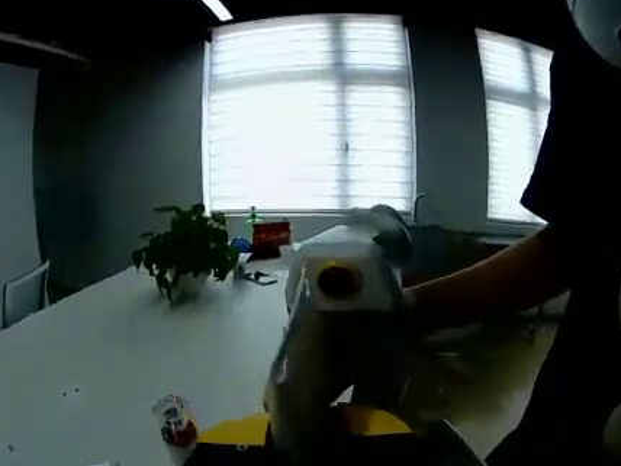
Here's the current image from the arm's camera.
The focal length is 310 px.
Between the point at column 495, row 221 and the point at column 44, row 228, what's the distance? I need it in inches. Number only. 195.9
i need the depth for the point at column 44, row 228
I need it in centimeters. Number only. 278.4
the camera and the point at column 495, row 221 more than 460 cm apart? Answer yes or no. no
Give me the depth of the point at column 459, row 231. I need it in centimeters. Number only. 238.0
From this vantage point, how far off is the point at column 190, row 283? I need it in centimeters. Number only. 103.2
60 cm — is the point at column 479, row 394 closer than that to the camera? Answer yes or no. no
